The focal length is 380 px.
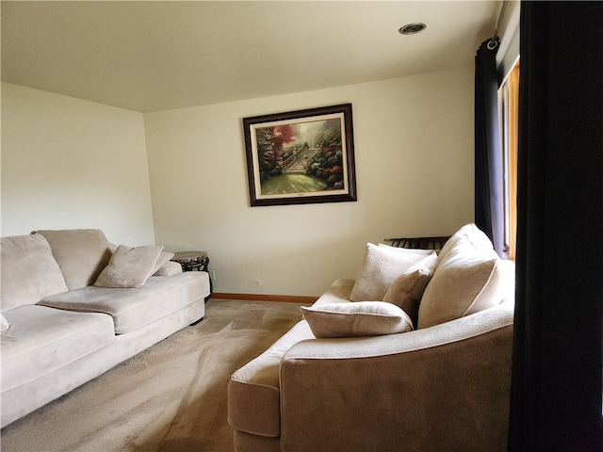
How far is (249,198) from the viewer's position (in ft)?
13.8

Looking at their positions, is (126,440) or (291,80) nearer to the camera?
(126,440)

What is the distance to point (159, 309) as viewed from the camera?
119 inches

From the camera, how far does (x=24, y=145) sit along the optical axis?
3215 mm

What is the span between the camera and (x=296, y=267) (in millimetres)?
4121

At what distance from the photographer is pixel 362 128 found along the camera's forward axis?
3.71m

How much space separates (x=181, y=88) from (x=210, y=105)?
0.68 meters

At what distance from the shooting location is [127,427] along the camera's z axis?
6.63 feet

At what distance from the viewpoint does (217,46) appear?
2557 mm

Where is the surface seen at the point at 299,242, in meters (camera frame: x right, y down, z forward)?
(-0.03, 0.18, 4.08)

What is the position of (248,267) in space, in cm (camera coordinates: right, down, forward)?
(-60, 47, 431)

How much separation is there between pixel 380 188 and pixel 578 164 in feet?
9.62

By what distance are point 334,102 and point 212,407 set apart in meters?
2.88

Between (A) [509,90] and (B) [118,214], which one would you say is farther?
(B) [118,214]

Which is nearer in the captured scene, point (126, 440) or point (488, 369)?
point (488, 369)

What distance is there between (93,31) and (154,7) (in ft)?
1.68

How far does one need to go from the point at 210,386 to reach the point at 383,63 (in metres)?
2.74

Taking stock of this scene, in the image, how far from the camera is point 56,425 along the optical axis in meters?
2.06

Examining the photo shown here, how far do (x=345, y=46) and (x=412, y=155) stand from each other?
4.28 feet

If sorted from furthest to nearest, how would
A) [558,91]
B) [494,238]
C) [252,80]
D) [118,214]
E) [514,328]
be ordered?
1. [118,214]
2. [252,80]
3. [494,238]
4. [514,328]
5. [558,91]

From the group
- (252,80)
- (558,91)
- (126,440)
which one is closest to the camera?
(558,91)

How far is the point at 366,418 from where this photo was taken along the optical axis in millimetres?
1260

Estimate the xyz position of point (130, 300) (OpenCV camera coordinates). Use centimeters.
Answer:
(-125, 55, 280)
